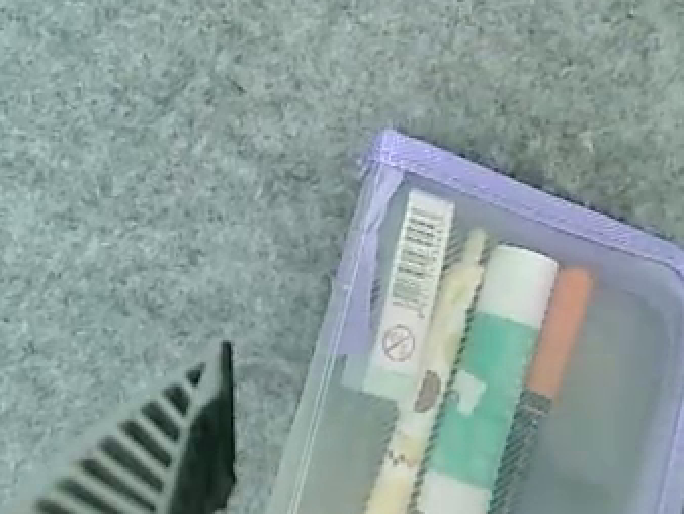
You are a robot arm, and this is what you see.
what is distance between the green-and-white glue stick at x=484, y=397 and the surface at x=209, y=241 approx. 9.5 centimetres
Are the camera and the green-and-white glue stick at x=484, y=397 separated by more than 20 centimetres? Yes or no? yes
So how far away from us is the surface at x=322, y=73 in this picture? approx. 26.6 centimetres
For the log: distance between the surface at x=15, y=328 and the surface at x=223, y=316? approx. 5.6 centimetres
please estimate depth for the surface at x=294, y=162 approx. 26.4 centimetres
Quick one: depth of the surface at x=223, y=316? approx. 25.7 centimetres
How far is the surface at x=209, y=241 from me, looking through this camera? approx. 25.7 centimetres
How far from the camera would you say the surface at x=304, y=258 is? approx. 26.4 centimetres
